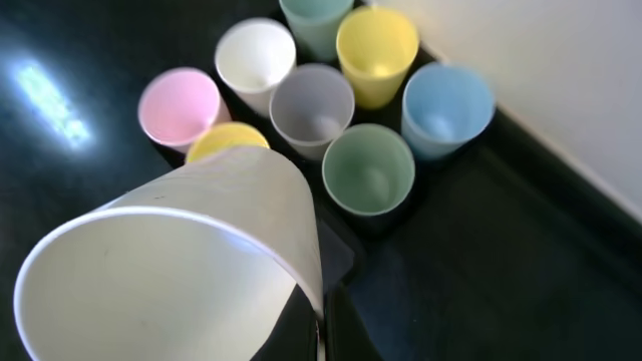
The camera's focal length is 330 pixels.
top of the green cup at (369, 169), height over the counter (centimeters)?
8.1
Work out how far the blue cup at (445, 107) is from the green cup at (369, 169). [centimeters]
9.4
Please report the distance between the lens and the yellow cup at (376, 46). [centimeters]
33.1
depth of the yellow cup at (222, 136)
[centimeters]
30.0
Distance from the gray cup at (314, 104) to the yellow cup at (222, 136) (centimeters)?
9.6
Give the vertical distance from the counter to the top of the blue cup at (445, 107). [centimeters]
9.2
